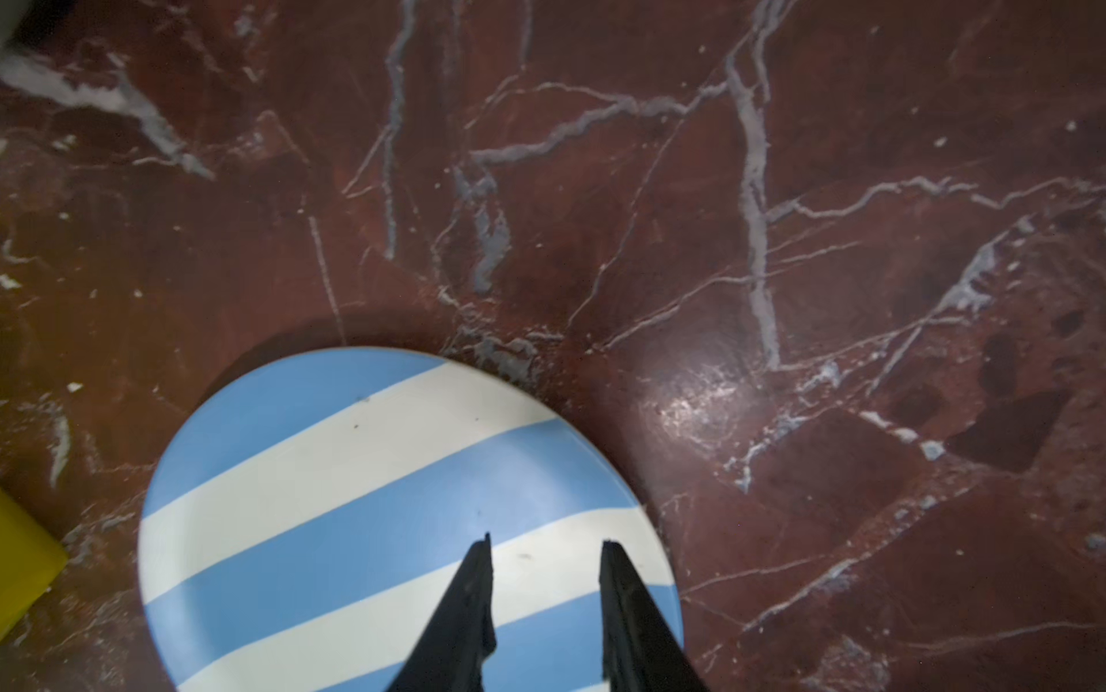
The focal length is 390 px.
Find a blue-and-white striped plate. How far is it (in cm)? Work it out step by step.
Location: (336, 477)
Opposite edges: (141, 520), (647, 520)
Size in the image = 647 - 141 = 506 px
Actual size ≈ 18.2 cm
Depth = focal length * actual size / size in the image = 390 * 18.2 / 506 = 14.0 cm
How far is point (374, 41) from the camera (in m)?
0.113
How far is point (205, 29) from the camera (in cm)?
11.7
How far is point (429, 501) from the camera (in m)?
0.136
